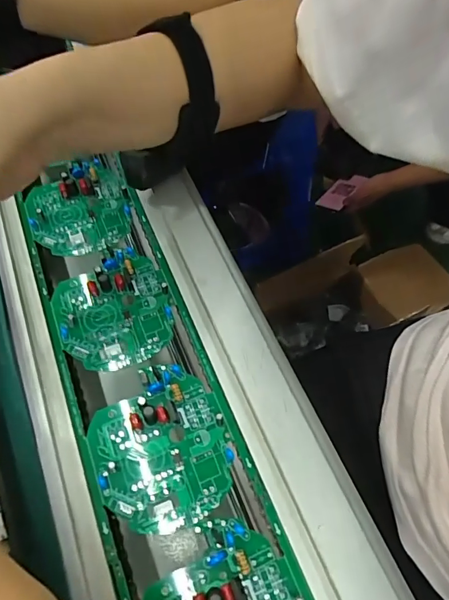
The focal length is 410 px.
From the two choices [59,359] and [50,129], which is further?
[59,359]

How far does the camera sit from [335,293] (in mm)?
1052

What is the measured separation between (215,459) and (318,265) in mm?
705

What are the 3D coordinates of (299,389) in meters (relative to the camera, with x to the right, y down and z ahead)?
(0.049, 0.058, 0.270)

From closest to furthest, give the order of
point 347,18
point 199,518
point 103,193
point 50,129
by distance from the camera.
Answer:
point 50,129 → point 199,518 → point 347,18 → point 103,193

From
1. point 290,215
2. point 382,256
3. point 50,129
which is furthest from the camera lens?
point 290,215

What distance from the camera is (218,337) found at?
0.29 metres

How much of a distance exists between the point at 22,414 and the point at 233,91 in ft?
0.91

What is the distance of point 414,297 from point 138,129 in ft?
3.01

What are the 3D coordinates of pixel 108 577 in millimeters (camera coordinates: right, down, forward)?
(-62, 149, 223)

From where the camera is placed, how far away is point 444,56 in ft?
0.82

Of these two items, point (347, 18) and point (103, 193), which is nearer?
point (347, 18)

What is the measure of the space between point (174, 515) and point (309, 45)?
1.045 feet

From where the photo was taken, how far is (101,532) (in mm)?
236

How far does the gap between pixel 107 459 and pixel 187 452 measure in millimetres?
49

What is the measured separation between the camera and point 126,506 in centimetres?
24.2

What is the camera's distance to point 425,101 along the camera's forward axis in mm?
273

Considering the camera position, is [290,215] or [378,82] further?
[290,215]

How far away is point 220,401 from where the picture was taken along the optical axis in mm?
275

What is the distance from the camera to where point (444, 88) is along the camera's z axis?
10.28 inches

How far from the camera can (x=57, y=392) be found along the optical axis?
27.2cm

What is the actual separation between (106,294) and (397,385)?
29.5 cm

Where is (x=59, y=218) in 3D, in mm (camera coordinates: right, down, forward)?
(-136, -67, 341)
